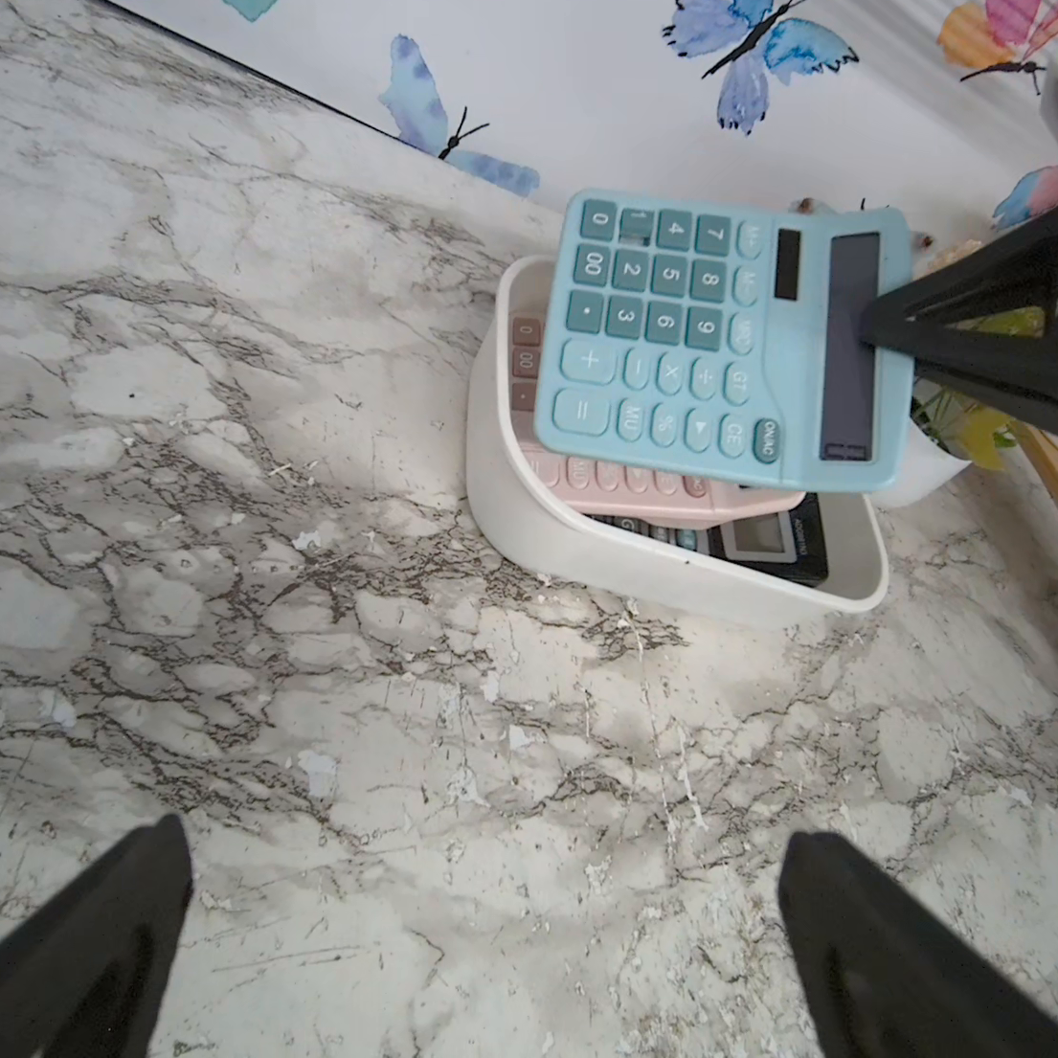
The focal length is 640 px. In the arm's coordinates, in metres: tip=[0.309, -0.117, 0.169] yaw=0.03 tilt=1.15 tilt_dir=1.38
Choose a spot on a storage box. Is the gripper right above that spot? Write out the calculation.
Storage box: pixel (649, 566)
Going straight down, the gripper lands at: (266, 931)
Offset right in the image ~ 0.137 m
Offset up in the image ~ 0.133 m
Image right, in the arm's axes = (cos(yaw), sin(yaw)) = (cos(0.03), sin(0.03)) = (1.000, 0.030)
Image up, in the arm's axes = (-sin(yaw), cos(yaw)) = (-0.030, 1.000)
Move = offset right * image right + offset up * image up = 0.137 * (1.000, 0.030) + 0.133 * (-0.030, 1.000) = (0.133, 0.137) m
Target = tip + move = (0.309, -0.117) + (0.133, 0.137) = (0.442, 0.020) m
Distance to move = sqrt(0.133**2 + 0.137**2) = 0.191 m
Lined up (within 0.02 m)? 0.191 >= 0.02, so no
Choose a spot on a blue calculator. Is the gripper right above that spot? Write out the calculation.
Blue calculator: pixel (681, 337)
Going straight down, the gripper lands at: (266, 931)
Offset right in the image ~ 0.098 m
Offset up in the image ~ 0.178 m
Image right, in the arm's axes = (cos(yaw), sin(yaw)) = (cos(0.03), sin(0.03)) = (1.000, 0.030)
Image up, in the arm's axes = (-sin(yaw), cos(yaw)) = (-0.030, 1.000)
Move = offset right * image right + offset up * image up = 0.098 * (1.000, 0.030) + 0.178 * (-0.030, 1.000) = (0.093, 0.181) m
Target = tip + move = (0.309, -0.117) + (0.093, 0.181) = (0.402, 0.064) m
Distance to move = sqrt(0.093**2 + 0.181**2) = 0.203 m
Lined up (within 0.02 m)? 0.203 >= 0.02, so no
